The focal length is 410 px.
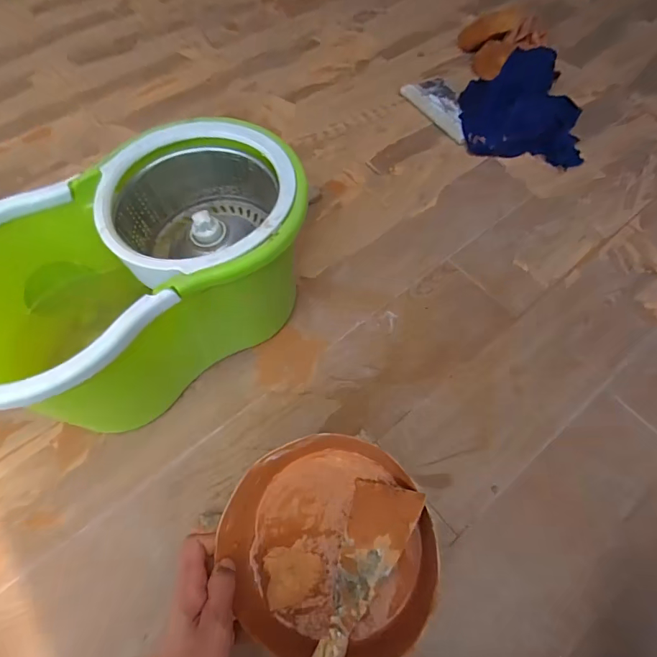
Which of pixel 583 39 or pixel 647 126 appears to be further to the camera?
pixel 583 39

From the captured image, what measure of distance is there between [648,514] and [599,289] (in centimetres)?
33.8

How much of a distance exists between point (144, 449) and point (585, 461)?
582 millimetres

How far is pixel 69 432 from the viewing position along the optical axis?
1.866 feet

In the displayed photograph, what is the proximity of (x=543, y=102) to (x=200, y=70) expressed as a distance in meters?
0.768

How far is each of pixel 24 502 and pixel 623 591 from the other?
0.747 meters

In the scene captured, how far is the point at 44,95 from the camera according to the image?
0.942m

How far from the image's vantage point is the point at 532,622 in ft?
1.544

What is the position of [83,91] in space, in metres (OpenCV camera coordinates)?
(-0.569, -0.549, 0.954)

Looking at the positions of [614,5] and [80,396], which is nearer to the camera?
[80,396]

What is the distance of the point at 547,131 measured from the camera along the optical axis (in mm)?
811

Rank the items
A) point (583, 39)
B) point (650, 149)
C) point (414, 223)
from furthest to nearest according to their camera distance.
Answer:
point (583, 39) → point (650, 149) → point (414, 223)

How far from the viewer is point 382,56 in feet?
3.309

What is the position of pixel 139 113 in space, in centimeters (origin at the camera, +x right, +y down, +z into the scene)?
(-42.6, -48.5, 92.6)

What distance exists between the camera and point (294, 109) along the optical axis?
2.925 feet

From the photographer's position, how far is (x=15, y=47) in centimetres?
103.5

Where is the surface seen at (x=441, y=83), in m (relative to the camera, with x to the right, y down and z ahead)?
(0.257, -0.555, 0.933)

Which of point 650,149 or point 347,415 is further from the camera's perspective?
point 650,149

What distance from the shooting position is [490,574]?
0.492m

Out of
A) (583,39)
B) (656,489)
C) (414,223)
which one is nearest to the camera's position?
(656,489)

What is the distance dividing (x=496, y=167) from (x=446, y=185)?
10.7 cm

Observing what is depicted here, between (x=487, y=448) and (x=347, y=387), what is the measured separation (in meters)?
0.205

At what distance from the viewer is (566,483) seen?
52.6cm
